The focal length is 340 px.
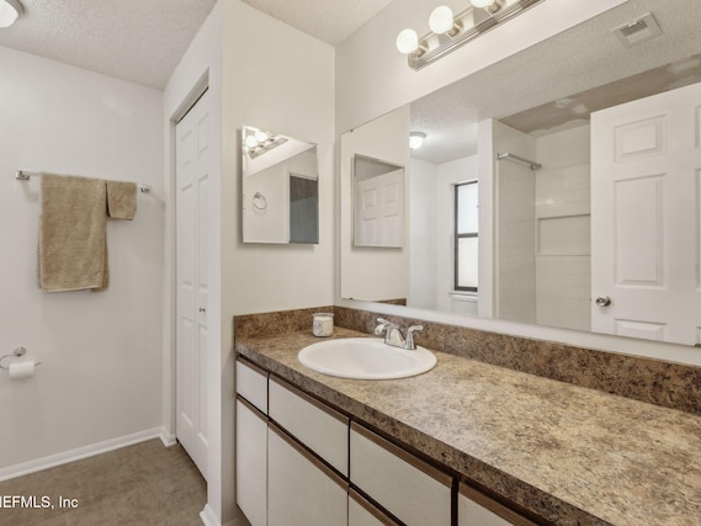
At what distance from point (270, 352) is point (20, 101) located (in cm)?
215

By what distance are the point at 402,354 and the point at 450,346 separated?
19 cm

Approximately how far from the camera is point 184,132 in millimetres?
2135

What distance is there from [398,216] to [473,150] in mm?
435

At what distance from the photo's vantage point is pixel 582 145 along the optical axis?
103 centimetres

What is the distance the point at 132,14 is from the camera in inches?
62.6

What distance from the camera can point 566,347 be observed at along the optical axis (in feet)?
3.39

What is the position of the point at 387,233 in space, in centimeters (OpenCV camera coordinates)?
(17, -14, 164)

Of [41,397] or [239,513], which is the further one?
[41,397]

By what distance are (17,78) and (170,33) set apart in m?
1.00

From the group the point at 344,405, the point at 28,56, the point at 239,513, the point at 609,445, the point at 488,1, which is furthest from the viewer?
the point at 28,56

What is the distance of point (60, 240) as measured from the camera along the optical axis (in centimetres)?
194

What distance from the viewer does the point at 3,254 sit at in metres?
1.84

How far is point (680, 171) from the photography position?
2.82 feet

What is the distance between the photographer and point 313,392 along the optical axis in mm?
1030

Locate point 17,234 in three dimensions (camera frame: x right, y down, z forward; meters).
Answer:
(-1.93, -0.16, 1.88)

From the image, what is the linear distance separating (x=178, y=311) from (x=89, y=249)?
0.64m

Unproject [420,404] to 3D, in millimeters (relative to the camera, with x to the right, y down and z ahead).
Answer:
(173, 353, 853)

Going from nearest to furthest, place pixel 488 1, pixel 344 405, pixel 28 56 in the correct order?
1. pixel 344 405
2. pixel 488 1
3. pixel 28 56

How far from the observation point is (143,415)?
2.29 metres

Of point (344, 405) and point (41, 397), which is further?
point (41, 397)

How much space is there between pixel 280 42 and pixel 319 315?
1.35 m
